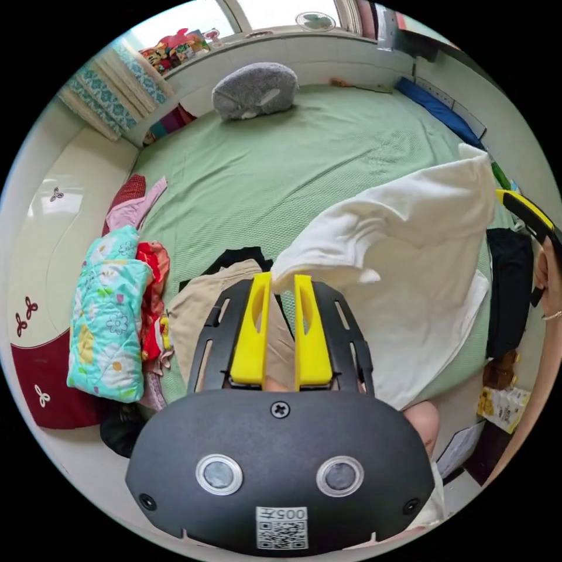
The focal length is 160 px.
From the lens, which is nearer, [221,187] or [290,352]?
[290,352]

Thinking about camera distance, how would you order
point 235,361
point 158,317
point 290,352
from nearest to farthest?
point 235,361 → point 290,352 → point 158,317

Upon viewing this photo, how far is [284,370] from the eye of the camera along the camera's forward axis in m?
0.28

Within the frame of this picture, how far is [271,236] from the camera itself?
370 mm

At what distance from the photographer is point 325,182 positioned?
378 mm

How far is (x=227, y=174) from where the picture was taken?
442 millimetres

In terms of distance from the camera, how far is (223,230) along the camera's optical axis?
1.318 ft

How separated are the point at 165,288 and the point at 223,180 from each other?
14.95 inches

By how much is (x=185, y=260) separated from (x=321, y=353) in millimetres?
464

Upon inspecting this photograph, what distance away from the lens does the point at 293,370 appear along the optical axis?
0.28m

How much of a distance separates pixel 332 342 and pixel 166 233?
0.59 meters

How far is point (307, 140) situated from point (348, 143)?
14.0 cm

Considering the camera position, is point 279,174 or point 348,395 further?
point 279,174

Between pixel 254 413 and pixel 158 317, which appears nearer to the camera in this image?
pixel 254 413

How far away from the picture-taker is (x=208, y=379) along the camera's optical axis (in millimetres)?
59

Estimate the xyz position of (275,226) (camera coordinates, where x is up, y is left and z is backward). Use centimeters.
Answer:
(13.6, 2.2, -37.3)

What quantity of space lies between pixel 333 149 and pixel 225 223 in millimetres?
413

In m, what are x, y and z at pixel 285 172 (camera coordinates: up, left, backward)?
(0.315, -0.002, -0.404)

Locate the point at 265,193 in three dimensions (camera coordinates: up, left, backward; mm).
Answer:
(242, 51, -398)

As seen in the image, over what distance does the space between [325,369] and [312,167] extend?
1.636ft

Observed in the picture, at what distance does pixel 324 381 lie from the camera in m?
0.06

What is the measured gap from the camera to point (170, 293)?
40.5cm

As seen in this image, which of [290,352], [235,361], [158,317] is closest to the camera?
[235,361]
